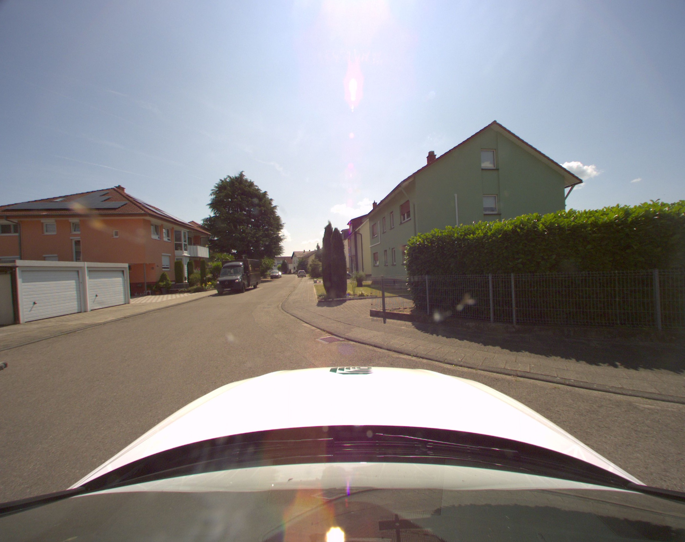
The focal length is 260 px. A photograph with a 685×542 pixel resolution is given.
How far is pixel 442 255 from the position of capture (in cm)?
669

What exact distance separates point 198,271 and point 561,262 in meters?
29.8

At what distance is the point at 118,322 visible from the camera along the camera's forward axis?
34.0 ft

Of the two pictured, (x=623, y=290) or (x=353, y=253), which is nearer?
(x=623, y=290)

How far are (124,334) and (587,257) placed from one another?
1156 cm

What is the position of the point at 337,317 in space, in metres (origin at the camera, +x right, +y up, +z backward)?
(-0.31, -1.53, -8.22)

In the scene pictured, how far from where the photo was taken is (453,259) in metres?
6.39

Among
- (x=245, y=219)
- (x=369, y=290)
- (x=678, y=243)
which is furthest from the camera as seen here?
(x=245, y=219)

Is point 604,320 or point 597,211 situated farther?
point 597,211

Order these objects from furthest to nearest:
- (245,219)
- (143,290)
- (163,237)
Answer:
1. (245,219)
2. (163,237)
3. (143,290)

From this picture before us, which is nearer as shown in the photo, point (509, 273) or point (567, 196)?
point (509, 273)

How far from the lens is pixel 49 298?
442 inches

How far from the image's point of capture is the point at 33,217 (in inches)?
785

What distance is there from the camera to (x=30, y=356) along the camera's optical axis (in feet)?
19.0

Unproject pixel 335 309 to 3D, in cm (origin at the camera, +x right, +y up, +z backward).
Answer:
(-43, -150, -971)

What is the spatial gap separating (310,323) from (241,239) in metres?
35.8

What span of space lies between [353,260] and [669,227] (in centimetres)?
3417

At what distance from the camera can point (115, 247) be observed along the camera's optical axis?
71.0 feet

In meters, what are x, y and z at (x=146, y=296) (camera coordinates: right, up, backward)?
(-18.17, -2.36, -23.14)

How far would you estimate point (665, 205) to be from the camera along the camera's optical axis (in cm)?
480

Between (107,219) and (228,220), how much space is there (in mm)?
19943

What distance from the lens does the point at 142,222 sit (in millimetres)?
21939

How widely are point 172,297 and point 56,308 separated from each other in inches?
355
